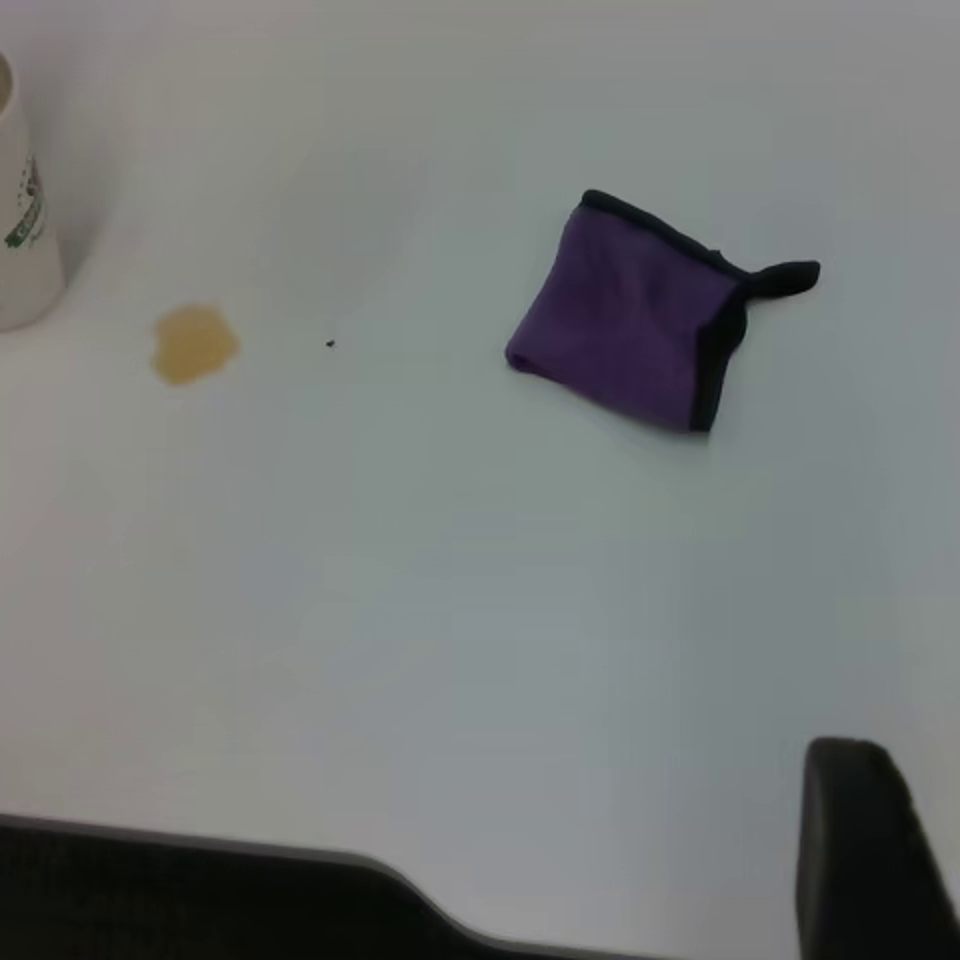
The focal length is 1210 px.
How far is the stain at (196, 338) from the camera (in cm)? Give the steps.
Real size: about 4.0 cm
Edges: (154, 365), (226, 321)
Apparent size = sqrt((226 - 154)^2 + (365 - 321)^2) = 84 px
Depth = focal length * real size / apparent size = 1210 * 4.0 / 84 = 57.6 cm
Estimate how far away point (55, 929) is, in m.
0.457
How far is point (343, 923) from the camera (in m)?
0.460
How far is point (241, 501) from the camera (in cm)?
55.1
